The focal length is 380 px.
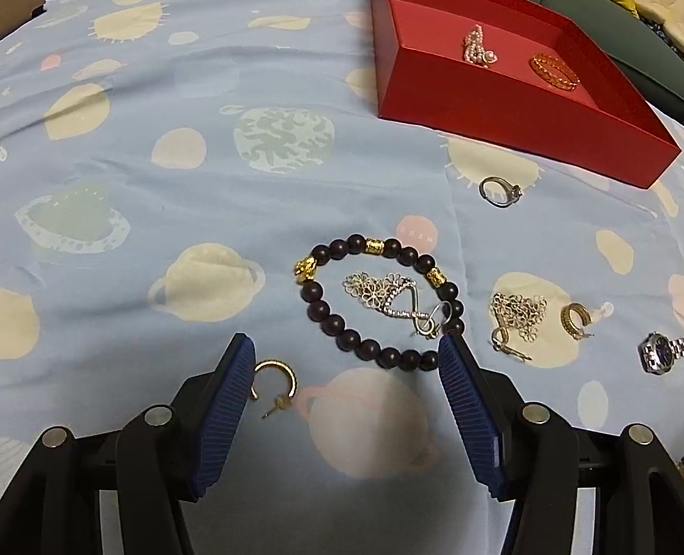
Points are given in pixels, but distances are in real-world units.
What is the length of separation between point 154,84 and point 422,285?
19.6 centimetres

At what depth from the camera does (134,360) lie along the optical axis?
0.391ft

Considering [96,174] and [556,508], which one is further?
[96,174]

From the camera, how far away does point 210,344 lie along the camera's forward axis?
0.129m

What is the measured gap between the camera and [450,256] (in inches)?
6.53

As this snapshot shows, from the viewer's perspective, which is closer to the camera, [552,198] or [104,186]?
[104,186]

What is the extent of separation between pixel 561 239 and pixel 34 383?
254 mm

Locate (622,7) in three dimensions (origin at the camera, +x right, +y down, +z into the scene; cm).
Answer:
(94.1, -87.6, 75.1)

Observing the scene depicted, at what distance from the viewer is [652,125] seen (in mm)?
218

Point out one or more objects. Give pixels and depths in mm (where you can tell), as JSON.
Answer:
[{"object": "gold bangle", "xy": [555, 71]}, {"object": "blue cloth", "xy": [101, 178], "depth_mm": 156}, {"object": "red tray", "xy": [506, 123], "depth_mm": 198}, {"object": "dark bead bracelet", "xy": [349, 340]}, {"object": "gold hoop earring", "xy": [274, 380]}]

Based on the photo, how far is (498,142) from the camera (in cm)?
21.1

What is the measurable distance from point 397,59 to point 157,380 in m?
0.181

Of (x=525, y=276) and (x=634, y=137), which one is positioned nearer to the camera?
(x=525, y=276)

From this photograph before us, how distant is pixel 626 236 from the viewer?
0.647ft

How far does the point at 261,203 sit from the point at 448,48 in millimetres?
237

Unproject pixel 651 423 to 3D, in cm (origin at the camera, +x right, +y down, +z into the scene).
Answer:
(15.8, 8.0, 13.6)

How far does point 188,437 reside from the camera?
7.3 cm

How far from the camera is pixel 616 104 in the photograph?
0.851 ft
